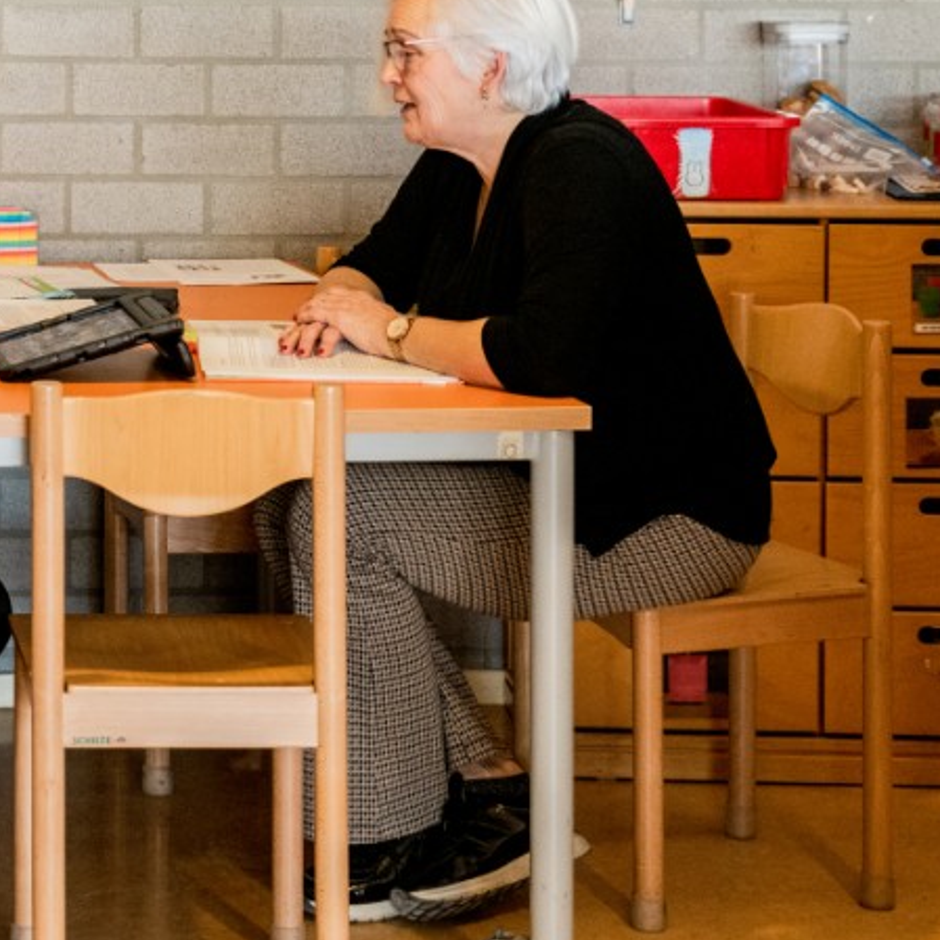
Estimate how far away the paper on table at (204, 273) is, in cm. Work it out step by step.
Edge pixels: (103, 273), (308, 270)
True span ≈ 33.9 cm
Apparent span = √((308 - 103)² + (273 - 270)²) = 205 px
Focal length ≈ 2700 px
Distance from the camera = focal length × true span / apparent span = 2700 × 33.9 / 205 = 446.5 cm
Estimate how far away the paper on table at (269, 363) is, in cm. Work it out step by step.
Edge pixels: (196, 373), (456, 379)
True span ≈ 32.9 cm
Apparent span = √((456 - 196)² + (379 - 373)²) = 260 px
Distance from the camera = focal length × true span / apparent span = 2700 × 32.9 / 260 = 341.7 cm
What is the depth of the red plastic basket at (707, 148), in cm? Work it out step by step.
Edge pixels: (612, 117), (796, 117)
True span ≈ 29.6 cm
Apparent span = 796 - 612 = 184 px
Distance from the camera = focal length × true span / apparent span = 2700 × 29.6 / 184 = 434.3 cm
